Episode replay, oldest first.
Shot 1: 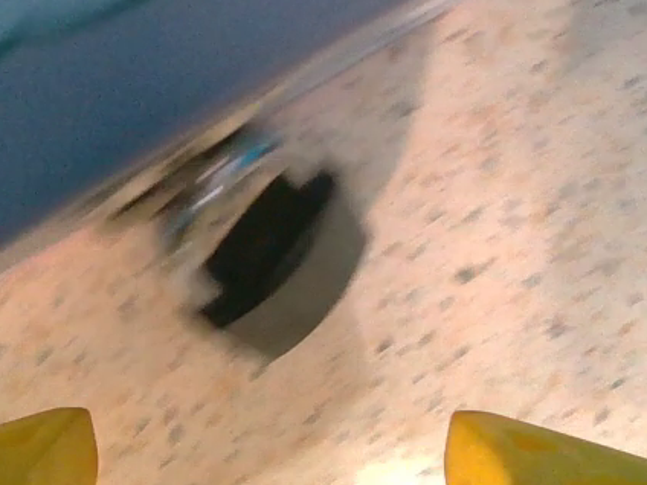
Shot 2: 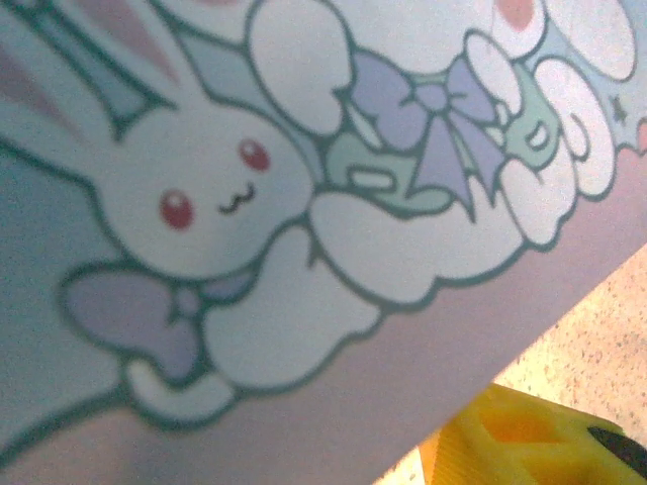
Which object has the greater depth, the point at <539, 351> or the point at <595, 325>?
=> The point at <595, 325>.
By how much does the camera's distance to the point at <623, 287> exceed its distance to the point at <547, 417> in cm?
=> 16.6 centimeters.
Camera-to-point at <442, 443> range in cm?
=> 6.6 centimeters.
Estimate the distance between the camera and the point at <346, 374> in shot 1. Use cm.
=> 12.1 centimeters.
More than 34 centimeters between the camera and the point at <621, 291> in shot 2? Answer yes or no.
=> No.
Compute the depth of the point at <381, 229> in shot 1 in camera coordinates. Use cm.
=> 12.3 centimeters.
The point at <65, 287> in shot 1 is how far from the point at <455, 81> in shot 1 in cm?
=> 8.9 centimeters.
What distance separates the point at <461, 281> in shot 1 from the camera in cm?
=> 12.8 centimeters.
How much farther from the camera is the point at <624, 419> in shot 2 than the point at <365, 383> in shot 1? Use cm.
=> 8.5 centimeters.
